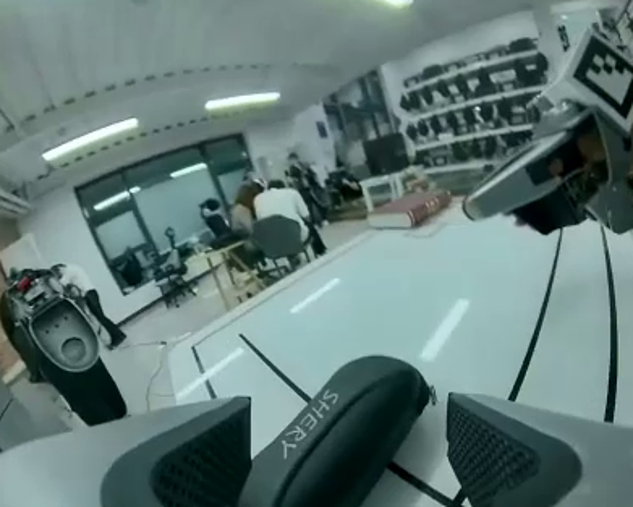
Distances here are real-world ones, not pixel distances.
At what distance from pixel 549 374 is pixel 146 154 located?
5.708 m

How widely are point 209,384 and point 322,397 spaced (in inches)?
8.54

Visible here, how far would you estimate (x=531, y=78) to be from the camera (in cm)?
188.9

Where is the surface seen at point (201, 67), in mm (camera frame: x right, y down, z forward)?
(-1594, -2472, 2799)

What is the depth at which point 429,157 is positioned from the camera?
3.277 meters

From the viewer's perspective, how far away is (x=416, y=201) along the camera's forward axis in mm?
623

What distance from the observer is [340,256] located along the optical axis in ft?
1.783

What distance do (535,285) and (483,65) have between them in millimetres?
3657

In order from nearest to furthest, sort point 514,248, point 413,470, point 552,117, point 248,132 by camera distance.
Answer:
point 413,470, point 552,117, point 514,248, point 248,132

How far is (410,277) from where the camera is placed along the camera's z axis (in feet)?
1.143

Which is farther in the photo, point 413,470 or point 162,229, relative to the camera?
point 162,229

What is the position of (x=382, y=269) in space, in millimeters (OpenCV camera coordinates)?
(114, 27, 410)

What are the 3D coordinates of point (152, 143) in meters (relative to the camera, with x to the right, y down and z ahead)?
(-3.192, -2.135, 4.257)

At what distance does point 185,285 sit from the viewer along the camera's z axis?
3.935 m

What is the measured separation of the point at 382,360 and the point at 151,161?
5.712 meters

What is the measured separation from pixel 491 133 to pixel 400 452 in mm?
3599

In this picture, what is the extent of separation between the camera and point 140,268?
4.287m

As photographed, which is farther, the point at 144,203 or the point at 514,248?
the point at 144,203

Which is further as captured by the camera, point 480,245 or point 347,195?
point 347,195

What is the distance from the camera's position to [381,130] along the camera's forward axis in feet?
13.220

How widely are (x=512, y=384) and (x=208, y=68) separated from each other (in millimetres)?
4174

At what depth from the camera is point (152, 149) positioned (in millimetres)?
4276

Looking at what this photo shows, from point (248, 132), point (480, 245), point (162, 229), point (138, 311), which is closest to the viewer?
point (480, 245)
